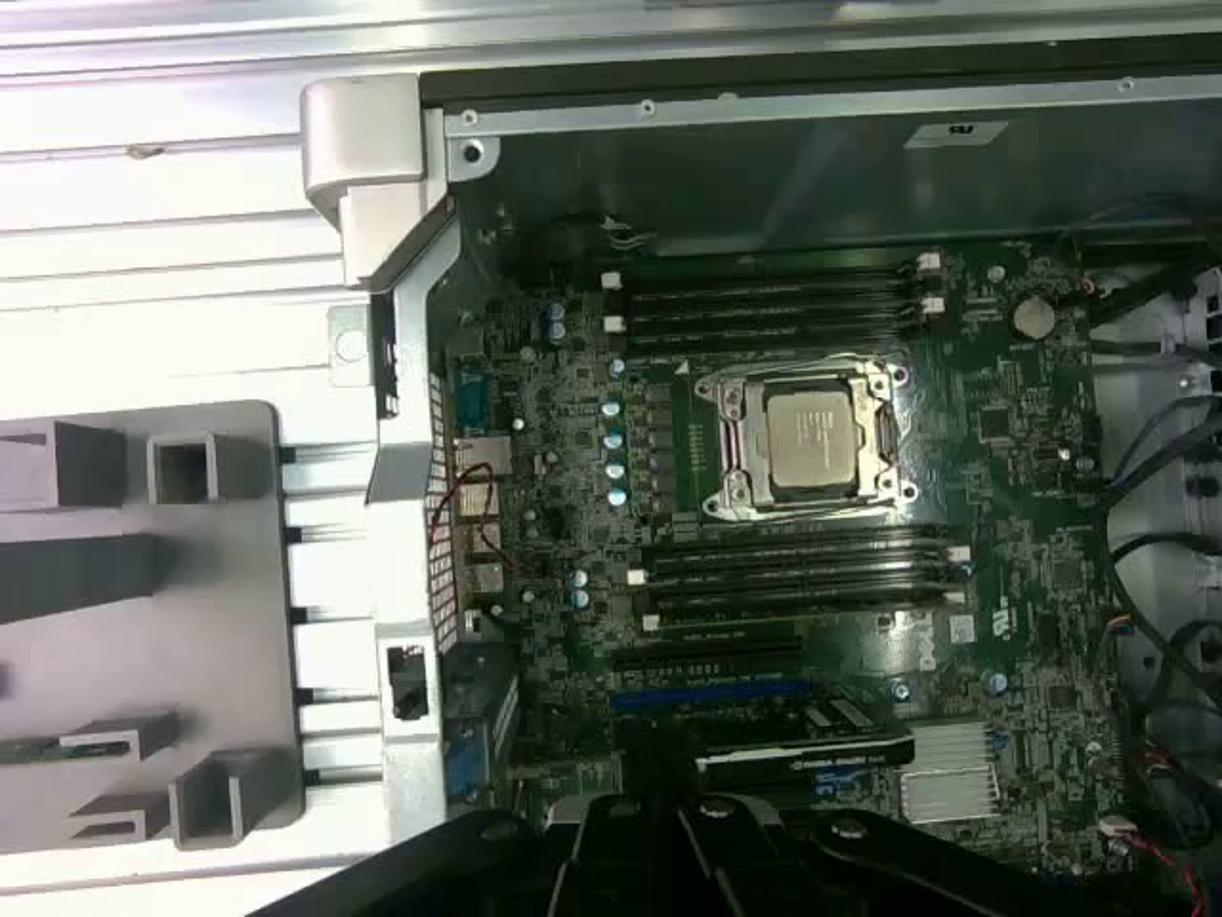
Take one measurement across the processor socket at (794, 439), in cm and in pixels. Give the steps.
True size ≈ 8.3 cm
Endpoints: (720, 444), (895, 433)
Apparent size = √((895 − 720)² + (444 − 433)²) = 175 px
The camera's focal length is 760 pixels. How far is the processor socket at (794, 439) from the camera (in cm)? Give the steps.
Distance from the camera = focal length × true size / apparent size = 760 × 8.3 / 175 = 36.0 cm
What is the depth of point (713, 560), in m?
0.35
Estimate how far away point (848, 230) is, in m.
0.34
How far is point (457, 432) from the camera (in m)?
0.34
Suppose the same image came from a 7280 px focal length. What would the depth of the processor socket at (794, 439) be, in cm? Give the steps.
Distance from the camera = focal length × true size / apparent size = 7280 × 8.3 / 175 = 345.3 cm
